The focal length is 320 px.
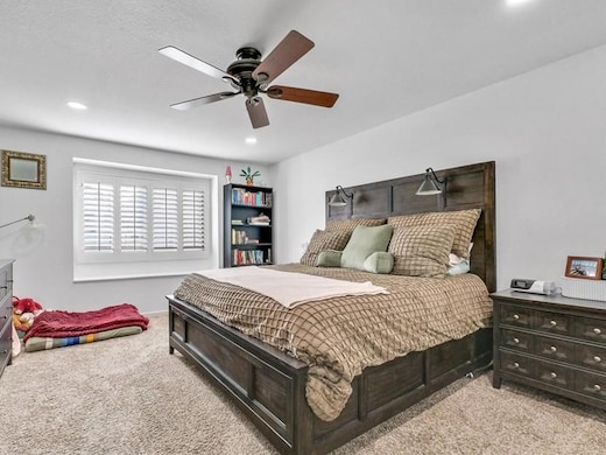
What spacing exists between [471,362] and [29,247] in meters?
4.75

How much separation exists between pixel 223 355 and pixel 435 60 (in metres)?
2.60

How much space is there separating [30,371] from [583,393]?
4009 mm

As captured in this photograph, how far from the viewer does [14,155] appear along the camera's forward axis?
3.45m

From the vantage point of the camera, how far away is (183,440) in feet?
5.44

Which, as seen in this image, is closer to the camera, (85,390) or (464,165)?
(85,390)

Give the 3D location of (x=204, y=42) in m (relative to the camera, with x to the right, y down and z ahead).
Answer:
(-0.66, -1.22, 2.07)

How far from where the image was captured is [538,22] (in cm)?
209

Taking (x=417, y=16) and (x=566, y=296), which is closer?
(x=417, y=16)

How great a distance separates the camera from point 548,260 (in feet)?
8.50

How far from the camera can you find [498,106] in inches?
113

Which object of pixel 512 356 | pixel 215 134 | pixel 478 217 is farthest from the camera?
pixel 215 134

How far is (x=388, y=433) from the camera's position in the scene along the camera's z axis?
1797 mm

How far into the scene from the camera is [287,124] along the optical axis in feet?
11.9

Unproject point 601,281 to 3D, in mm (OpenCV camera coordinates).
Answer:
(1950, 360, 2223)

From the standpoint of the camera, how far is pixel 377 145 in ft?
12.6

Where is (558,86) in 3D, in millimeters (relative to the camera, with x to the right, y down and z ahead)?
(1903, -1049, 2553)

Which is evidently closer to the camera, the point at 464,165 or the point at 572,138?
the point at 572,138

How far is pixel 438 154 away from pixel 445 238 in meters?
1.00

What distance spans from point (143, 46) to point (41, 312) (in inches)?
125

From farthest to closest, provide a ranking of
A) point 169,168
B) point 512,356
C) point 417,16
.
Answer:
point 169,168, point 512,356, point 417,16

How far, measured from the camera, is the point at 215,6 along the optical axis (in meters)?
1.76

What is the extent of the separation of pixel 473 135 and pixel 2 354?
4.33m
